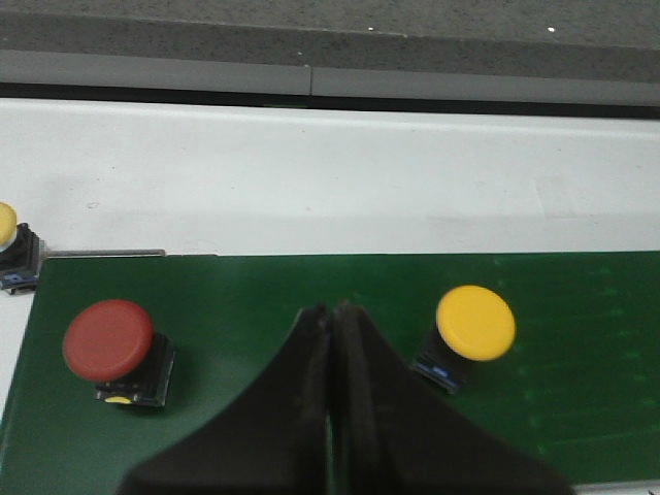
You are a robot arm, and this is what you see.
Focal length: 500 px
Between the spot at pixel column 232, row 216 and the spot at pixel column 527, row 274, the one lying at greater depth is the spot at pixel column 232, row 216.
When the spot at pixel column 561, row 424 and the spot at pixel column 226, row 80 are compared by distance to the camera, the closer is the spot at pixel column 561, row 424.
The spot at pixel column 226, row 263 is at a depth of 32.9 cm.
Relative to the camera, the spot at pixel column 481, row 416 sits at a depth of 29.1 cm.
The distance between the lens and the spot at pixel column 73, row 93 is 47.6 cm.
